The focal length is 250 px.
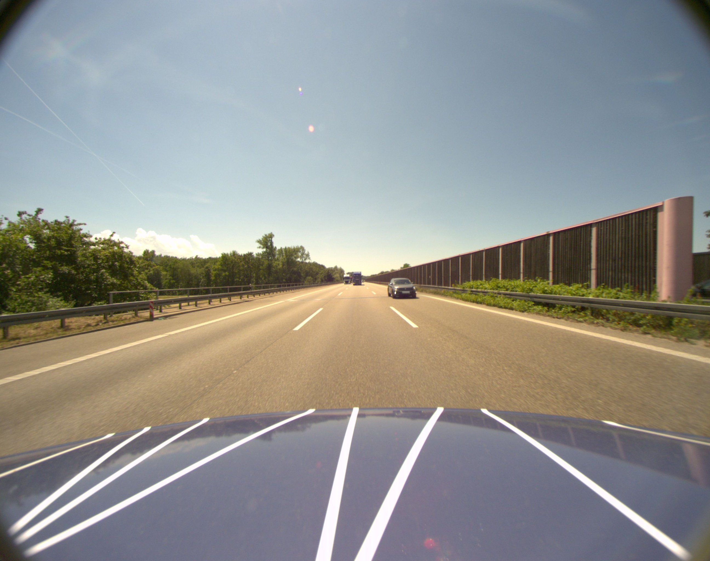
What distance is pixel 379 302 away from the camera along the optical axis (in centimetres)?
1738

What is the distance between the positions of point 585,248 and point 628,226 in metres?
1.59

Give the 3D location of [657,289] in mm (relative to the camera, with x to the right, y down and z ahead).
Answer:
(8798, 195, 7279)

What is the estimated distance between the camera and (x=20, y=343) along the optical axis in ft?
22.4

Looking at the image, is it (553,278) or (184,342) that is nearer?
(184,342)

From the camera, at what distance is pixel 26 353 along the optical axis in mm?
6246

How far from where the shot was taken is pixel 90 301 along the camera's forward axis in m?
13.1

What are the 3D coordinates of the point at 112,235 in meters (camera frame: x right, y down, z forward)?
(-16.49, -3.23, 16.89)

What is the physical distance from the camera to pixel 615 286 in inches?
333

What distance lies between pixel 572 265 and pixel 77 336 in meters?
17.8

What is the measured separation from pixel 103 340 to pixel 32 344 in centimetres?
140

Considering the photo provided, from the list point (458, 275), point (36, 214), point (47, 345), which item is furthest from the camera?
point (458, 275)

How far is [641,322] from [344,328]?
8.13 meters

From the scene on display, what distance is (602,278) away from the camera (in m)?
8.91

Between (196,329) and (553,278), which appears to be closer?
(196,329)

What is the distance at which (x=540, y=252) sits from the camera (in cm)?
1193

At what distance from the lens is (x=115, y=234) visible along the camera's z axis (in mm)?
16967

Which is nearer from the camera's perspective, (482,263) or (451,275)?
(482,263)

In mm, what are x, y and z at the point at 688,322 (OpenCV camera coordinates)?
(7213, 853, 5420)

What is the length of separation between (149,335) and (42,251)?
9.43 m

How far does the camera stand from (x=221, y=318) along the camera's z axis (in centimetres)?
1133

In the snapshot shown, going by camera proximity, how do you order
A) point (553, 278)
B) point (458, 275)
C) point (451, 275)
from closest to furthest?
point (553, 278)
point (458, 275)
point (451, 275)

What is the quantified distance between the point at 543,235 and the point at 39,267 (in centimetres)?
2329
